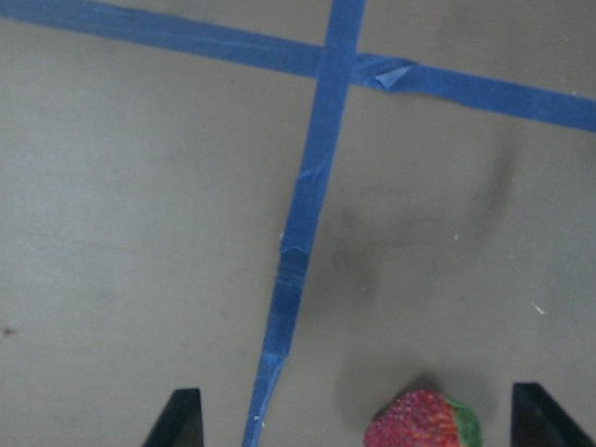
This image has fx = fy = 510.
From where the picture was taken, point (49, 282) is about 18 cm away.
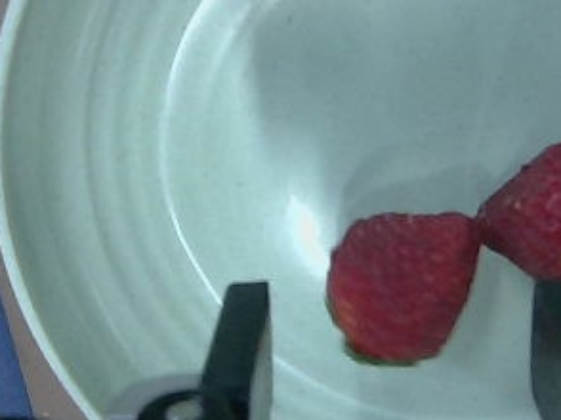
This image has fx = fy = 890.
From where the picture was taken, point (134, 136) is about 20 cm away.
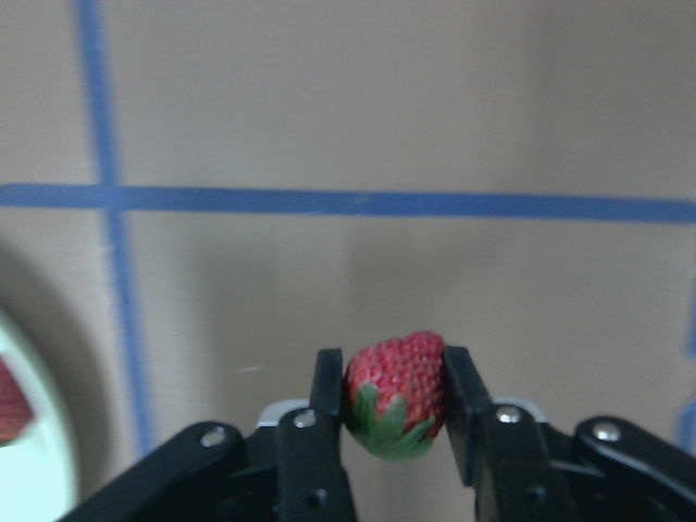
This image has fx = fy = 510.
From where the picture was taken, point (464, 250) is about 20 cm away.
